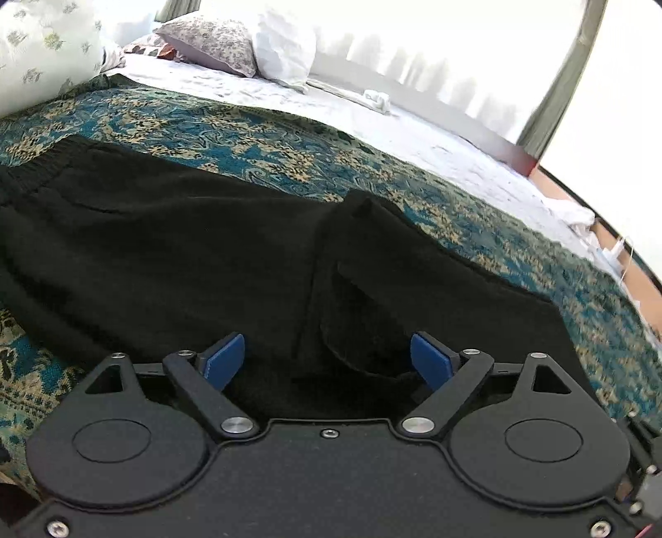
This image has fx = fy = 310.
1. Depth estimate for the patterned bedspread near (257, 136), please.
Its depth is about 43.1 cm.
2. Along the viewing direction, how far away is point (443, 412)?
Roughly 6.3 cm from the viewpoint.
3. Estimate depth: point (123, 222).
It's 17.9 cm away.
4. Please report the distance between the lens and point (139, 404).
Somewhere near 5.9 cm.
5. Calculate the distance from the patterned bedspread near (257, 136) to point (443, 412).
Roughly 45.2 cm in a straight line.
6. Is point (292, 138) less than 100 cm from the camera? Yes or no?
yes
